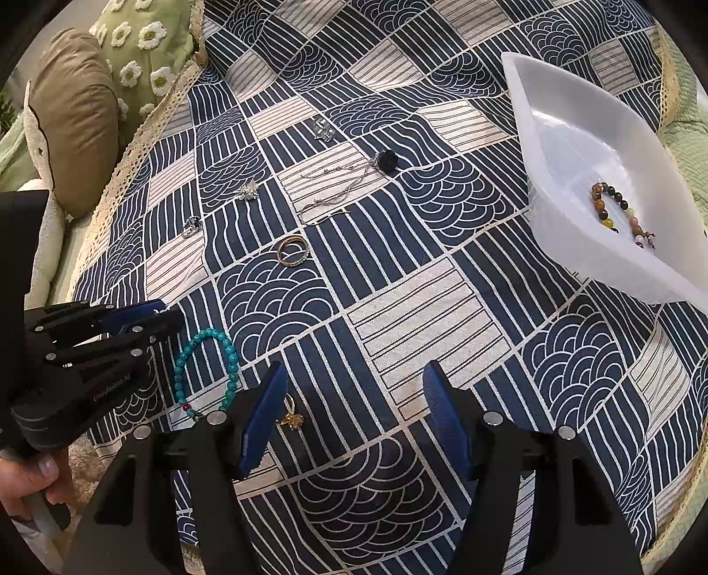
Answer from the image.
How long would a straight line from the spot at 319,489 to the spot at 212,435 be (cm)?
Approx. 9.0 centimeters.
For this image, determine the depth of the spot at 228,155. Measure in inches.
Approx. 9.6 inches.
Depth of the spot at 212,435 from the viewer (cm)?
Approx. 6.5 centimeters.
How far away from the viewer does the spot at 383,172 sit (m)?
Approx. 0.199 meters.
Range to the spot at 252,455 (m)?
Approx. 0.068 meters.
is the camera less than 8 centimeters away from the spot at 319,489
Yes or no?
No.
